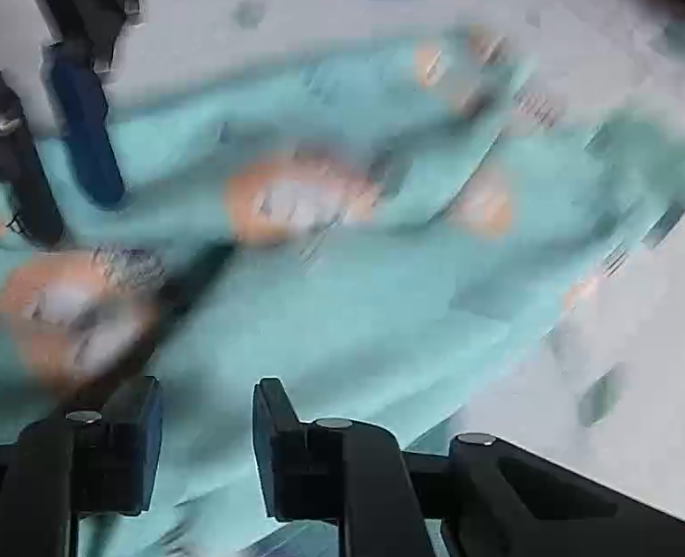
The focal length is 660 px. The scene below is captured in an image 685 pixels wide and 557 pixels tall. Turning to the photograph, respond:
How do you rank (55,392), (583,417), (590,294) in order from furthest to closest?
(590,294) > (583,417) > (55,392)

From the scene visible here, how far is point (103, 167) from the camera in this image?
0.704 ft

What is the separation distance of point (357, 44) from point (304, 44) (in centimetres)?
3.3

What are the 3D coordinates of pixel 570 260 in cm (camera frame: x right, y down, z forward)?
(10.2, -0.7, 27.9)

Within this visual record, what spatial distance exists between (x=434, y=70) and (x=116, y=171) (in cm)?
21.8

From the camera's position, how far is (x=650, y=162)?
0.41m

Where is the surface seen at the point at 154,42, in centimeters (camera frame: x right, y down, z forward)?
(-9.3, -12.0, 30.9)

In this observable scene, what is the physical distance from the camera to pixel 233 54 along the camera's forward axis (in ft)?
1.05

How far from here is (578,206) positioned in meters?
0.30

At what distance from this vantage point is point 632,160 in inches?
15.59

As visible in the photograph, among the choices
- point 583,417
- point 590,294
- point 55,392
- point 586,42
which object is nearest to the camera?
point 55,392

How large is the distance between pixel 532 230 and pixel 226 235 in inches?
5.29

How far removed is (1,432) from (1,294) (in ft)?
0.17

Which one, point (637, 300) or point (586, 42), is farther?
point (586, 42)

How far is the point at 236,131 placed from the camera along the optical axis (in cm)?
27.8

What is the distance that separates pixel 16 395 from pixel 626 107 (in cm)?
44.2

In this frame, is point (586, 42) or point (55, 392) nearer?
point (55, 392)

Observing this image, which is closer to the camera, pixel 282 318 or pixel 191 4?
pixel 282 318

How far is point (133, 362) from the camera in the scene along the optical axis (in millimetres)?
192

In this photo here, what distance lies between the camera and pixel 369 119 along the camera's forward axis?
0.31 metres

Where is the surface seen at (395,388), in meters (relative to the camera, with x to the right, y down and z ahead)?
(0.018, 0.036, 0.214)

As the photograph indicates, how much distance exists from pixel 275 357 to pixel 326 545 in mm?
59

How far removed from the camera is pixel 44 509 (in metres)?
0.07
